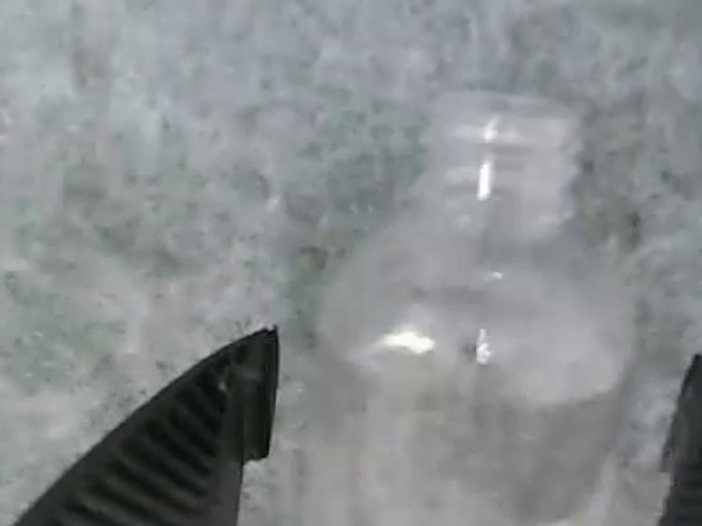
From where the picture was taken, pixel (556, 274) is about five inches away.
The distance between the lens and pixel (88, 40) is five inches.
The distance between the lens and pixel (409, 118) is five inches.
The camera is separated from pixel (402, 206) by five inches.
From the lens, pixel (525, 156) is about five inches away.
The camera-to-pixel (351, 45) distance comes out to five inches.
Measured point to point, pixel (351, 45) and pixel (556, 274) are two inches apart.
